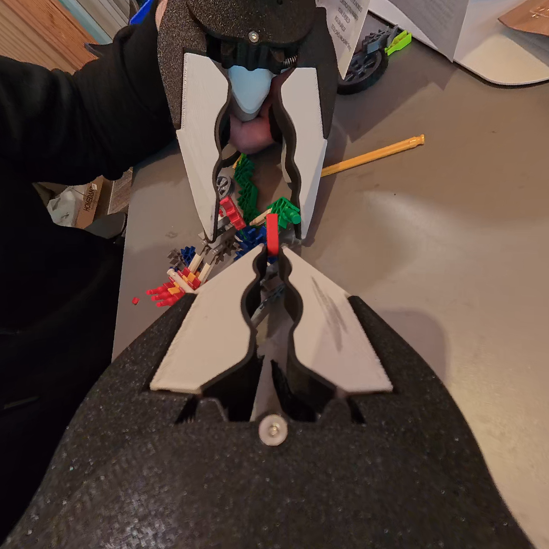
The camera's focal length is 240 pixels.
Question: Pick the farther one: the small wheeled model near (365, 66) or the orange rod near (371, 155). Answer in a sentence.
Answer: It's the small wheeled model.

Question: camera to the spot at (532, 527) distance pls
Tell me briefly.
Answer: Looks like 9.1cm.

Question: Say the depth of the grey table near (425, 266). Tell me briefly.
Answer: 13.9cm.

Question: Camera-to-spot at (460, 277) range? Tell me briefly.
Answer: 12.9cm or so.

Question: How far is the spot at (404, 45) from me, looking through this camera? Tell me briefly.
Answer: 20.3cm from the camera.

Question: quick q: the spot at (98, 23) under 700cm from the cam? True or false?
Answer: true

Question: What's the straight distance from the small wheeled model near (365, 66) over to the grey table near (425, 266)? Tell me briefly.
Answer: Around 19.1cm, point to point.

